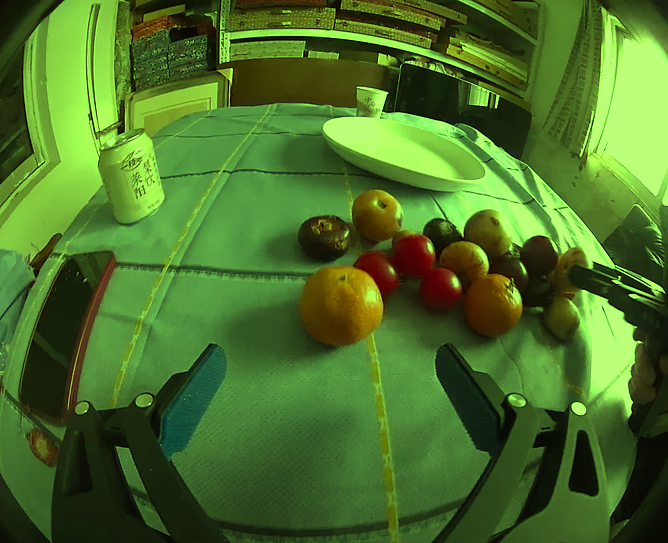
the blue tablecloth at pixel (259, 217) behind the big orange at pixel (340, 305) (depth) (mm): 99
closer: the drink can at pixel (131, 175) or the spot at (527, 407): spot at (527, 407)
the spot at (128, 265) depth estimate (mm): 173
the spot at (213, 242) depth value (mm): 200
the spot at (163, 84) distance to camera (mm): 873
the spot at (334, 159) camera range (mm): 332
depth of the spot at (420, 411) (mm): 120
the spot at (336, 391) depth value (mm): 127
